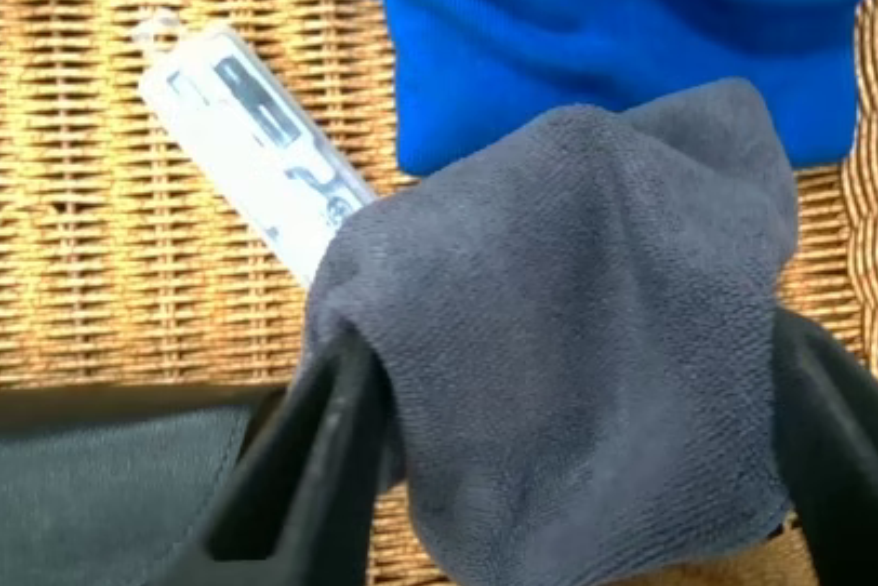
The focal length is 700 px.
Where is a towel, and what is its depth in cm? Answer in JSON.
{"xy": [522, 44], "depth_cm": 20.4}
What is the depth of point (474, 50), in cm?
20.4
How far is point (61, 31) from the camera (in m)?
0.23
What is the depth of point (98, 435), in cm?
18.4
